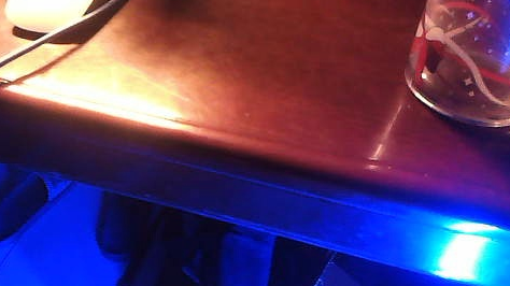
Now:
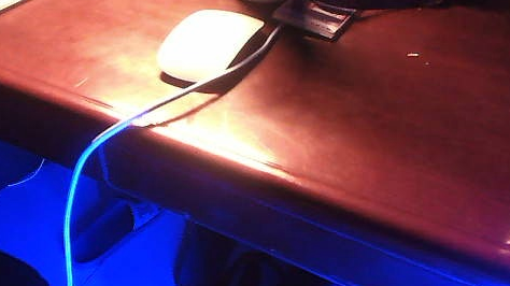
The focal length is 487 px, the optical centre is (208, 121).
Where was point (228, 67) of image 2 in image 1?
[85, 13]
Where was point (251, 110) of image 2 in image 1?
[112, 56]
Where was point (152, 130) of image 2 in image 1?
[4, 89]
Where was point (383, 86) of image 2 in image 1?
[248, 19]
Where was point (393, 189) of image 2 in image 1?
[253, 119]
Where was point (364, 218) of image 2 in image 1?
[225, 151]
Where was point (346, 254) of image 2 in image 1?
[215, 188]
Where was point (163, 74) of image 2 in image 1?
[14, 28]
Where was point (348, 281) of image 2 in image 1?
[221, 214]
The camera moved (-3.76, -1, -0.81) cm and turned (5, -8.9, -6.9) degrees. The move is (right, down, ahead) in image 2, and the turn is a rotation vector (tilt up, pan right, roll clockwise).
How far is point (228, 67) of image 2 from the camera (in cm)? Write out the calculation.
Same point in image 1: (85, 13)
Lens distortion: small
With the camera's turn undone = (85, 13) rotated by (-5, 8.9, 6.9) degrees = (175, 50)
Parallax in x = 175 - 228 = -53 px
Pixels from centre = 175 - 208 = -33 px
Depth = (focal length * move right - pixels from centre * move ahead) / parallax = (487 * (-3.76) - (-33) * (-0.81)) / (-53) = (-1831.12 - 26.73) / (-53) = -1857.85 / (-53) = 35.1 cm
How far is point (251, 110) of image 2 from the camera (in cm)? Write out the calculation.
Same point in image 1: (112, 56)
Lens distortion: small
With the camera's turn undone = (112, 56) rotated by (-5, 8.9, 6.9) degrees = (195, 93)
Parallax in x = 195 - 251 = -56 px
Pixels from centre = 195 - 208 = -13 px
Depth = (focal length * move right - pixels from centre * move ahead) / parallax = (487 * (-3.76) - (-13) * (-0.81)) / (-56) = (-1831.12 - 10.53) / (-56) = -1841.65 / (-56) = 32.9 cm
